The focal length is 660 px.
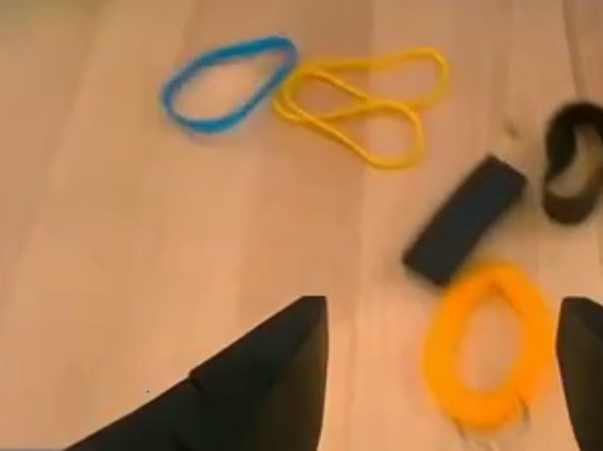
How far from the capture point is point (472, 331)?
0.236 metres

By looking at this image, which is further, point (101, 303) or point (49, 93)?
point (49, 93)

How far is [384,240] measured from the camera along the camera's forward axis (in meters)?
0.261

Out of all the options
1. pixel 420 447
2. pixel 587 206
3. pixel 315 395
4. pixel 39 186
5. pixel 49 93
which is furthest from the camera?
pixel 49 93

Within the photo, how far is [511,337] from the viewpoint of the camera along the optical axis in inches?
9.13

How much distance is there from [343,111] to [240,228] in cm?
7.1

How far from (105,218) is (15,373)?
0.230 ft

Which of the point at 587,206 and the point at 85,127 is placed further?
the point at 85,127

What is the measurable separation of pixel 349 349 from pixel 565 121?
129 mm

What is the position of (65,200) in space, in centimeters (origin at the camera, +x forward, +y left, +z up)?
(29.9, 10.2, 1.1)

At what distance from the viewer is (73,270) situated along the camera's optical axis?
28.0 centimetres

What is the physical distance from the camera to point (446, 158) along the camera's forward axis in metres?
0.275

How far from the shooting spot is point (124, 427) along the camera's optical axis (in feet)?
0.217

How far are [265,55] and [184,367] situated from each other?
0.513 ft

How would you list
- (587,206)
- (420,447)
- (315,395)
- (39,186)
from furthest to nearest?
(39,186) > (587,206) > (420,447) > (315,395)

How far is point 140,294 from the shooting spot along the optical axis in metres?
0.269

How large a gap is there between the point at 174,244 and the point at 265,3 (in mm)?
143

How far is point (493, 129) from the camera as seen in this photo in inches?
10.94

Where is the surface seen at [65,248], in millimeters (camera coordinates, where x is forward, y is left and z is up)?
(287, 97, -10)

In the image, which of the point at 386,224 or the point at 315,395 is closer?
the point at 315,395

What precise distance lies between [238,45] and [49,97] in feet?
0.312

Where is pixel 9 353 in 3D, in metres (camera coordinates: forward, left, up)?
(0.266, 0.111, -0.049)

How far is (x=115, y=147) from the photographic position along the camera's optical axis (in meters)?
0.309
